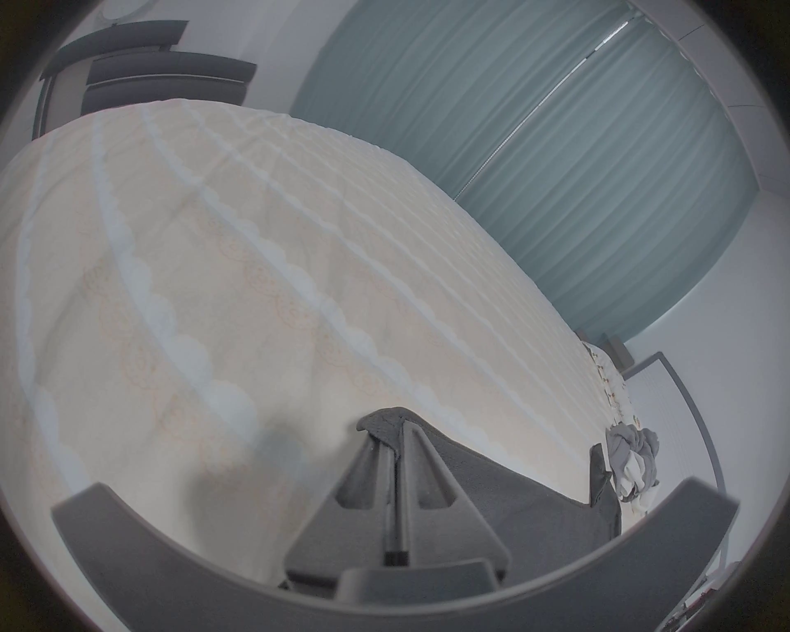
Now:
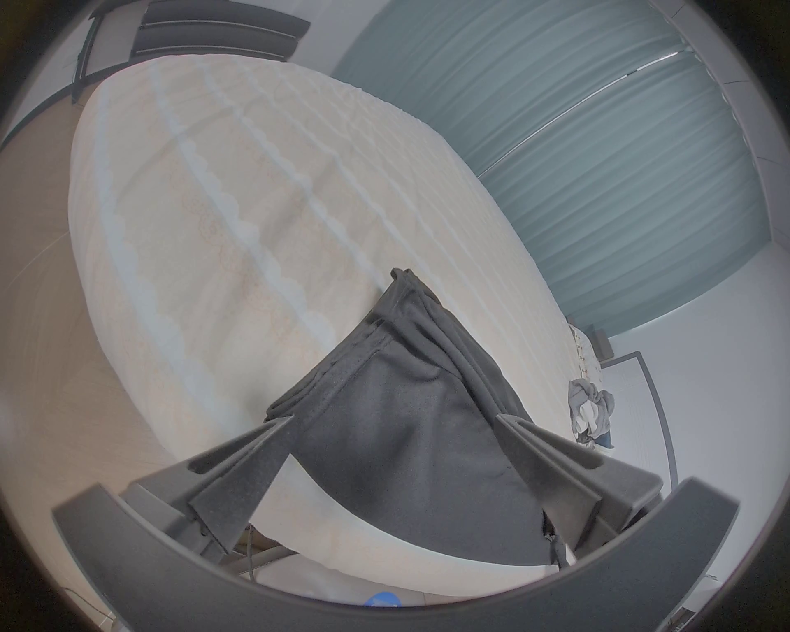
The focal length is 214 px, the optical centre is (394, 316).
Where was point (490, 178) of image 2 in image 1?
[469, 197]
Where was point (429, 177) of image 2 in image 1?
[379, 211]
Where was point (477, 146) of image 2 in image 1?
[448, 165]
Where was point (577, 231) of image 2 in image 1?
[573, 237]
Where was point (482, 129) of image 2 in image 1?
[450, 146]
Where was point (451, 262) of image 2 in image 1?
[422, 401]
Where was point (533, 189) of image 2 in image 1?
[517, 200]
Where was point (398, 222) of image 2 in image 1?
[256, 372]
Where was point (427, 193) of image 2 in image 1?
[370, 242]
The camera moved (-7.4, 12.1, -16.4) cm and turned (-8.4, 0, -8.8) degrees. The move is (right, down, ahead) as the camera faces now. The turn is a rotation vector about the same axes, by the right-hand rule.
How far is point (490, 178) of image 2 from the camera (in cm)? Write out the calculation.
Match in image 1: (469, 197)
Lens distortion: too large to triangulate
Estimated depth ≈ 128.0 cm
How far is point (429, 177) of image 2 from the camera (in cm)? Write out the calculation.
Match in image 1: (379, 211)
Lens distortion: too large to triangulate
Estimated depth ≈ 43.0 cm
